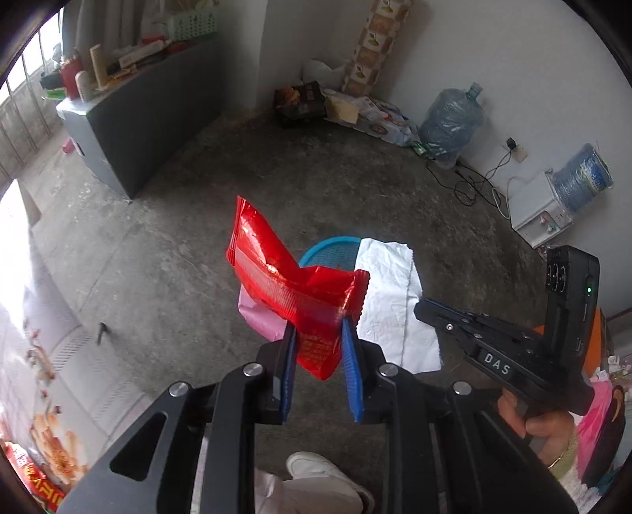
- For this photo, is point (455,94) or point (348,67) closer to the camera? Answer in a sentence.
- The nearer to the camera, of point (455,94) and point (348,67), is point (455,94).
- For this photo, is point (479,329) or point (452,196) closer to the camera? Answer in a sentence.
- The nearer to the camera, of point (479,329) and point (452,196), is point (479,329).
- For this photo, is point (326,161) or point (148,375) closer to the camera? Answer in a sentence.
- The nearer to the camera, of point (326,161) and point (148,375), is point (148,375).
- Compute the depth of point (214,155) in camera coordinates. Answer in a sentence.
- Point (214,155) is at a depth of 80.9 cm.
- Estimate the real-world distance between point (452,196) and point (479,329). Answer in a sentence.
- Point (479,329) lies at a distance from point (452,196) of about 108.2 cm.
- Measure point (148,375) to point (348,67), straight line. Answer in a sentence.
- The vector from point (148,375) to point (348,67) has a length of 149.6 cm.
